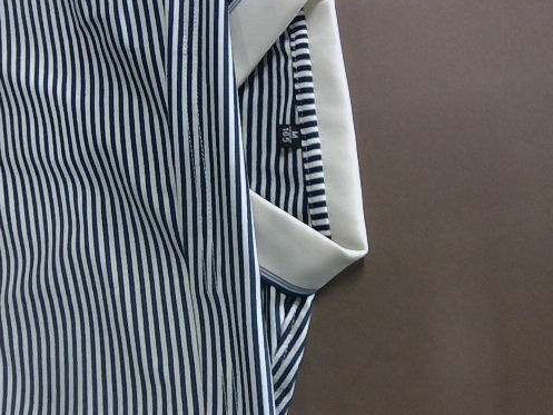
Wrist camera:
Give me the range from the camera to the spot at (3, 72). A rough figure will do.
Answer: about 34 cm
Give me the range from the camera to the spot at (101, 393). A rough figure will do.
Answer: about 32 cm
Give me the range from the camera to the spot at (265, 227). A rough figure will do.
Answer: about 30 cm
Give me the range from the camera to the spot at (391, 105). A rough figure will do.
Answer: about 30 cm
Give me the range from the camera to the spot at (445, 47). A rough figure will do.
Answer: about 29 cm
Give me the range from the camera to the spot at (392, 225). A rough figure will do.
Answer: about 30 cm
